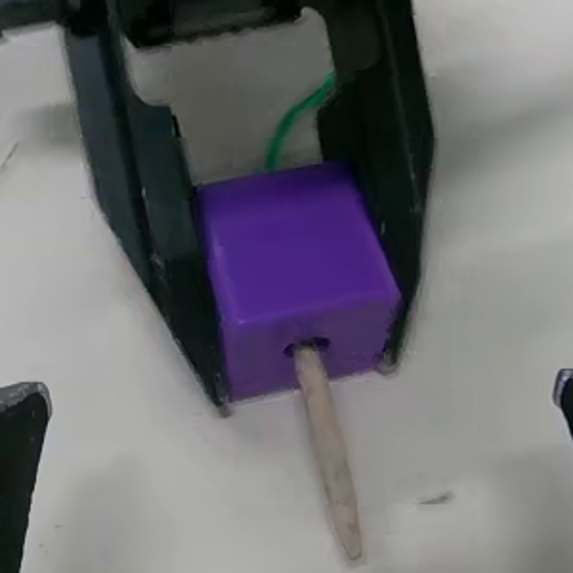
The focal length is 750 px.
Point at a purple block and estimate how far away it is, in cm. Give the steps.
Location: (298, 270)
Endpoints: (214, 292), (385, 262)
Span in pixels = sqrt((385 - 214)^2 + (292 - 262)^2) = 174 px
Real span ≈ 2.9 cm
Distance = focal length * real span / span in pixels = 750 * 2.9 / 174 = 12.5 cm
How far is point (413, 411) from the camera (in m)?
0.14
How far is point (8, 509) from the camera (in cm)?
8.7
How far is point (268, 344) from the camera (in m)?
0.13
